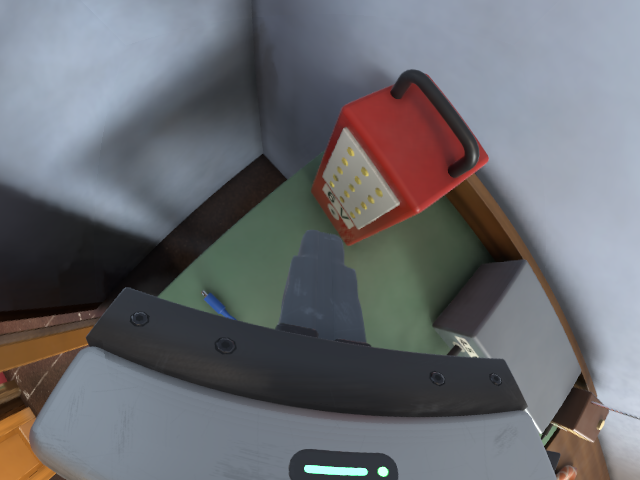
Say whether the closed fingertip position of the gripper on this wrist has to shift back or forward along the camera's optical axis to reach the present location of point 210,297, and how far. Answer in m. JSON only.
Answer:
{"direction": "forward", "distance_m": 0.176}

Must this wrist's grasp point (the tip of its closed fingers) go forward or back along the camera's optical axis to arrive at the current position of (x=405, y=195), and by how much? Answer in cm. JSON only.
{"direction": "forward", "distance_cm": 2.6}

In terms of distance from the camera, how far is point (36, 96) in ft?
0.79

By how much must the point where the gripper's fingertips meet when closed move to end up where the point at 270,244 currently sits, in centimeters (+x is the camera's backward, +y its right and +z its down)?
(-20.6, -6.2, 0.1)

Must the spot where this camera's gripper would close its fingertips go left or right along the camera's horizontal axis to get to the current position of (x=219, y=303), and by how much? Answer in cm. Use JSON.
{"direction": "left", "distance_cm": 12.2}

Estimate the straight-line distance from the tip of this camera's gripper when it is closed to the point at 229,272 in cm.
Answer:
22.8

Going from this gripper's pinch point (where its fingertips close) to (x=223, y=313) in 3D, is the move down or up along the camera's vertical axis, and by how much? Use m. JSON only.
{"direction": "down", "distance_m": 0.085}

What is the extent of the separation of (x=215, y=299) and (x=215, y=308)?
11mm

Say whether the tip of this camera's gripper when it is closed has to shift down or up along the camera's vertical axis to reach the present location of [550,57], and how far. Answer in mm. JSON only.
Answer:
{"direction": "up", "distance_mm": 174}

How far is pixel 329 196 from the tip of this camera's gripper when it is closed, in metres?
0.17

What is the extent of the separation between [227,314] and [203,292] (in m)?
0.04

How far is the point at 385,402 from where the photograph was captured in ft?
0.17

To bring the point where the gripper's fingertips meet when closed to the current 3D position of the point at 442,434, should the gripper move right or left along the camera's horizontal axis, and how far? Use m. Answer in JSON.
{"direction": "right", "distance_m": 0.025}

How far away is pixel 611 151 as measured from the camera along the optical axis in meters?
0.17

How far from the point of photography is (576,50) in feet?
0.46

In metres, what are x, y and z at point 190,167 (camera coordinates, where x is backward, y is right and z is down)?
(-0.832, -0.412, -0.230)

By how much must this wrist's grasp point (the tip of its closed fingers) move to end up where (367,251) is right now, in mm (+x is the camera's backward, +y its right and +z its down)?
(-223, 63, 11)

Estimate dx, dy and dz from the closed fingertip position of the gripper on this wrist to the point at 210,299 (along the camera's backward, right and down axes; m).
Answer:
(-0.175, -0.133, 0.068)

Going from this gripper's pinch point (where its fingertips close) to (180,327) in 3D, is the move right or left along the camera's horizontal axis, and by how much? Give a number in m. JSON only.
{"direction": "left", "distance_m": 0.030}
